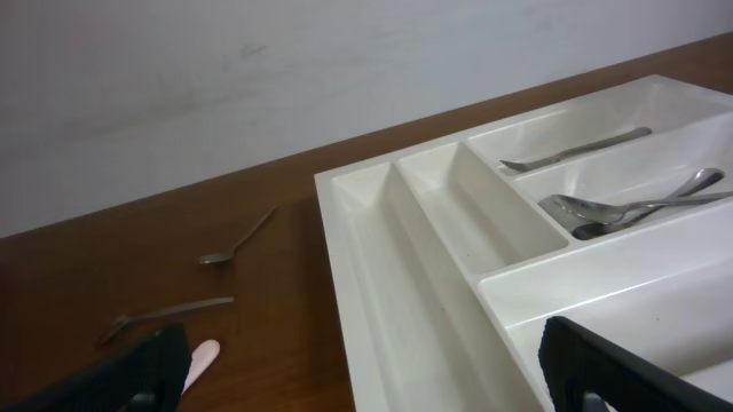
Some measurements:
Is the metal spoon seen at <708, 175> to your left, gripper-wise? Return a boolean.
false
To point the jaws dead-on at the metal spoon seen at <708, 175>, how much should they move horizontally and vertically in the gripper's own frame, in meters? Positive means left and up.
(-0.330, -0.057)
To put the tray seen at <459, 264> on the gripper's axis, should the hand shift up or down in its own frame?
down
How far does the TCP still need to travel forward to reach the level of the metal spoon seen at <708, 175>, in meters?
0.264
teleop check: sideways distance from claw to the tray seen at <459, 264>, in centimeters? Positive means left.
-6.6
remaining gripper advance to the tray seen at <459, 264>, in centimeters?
15.0
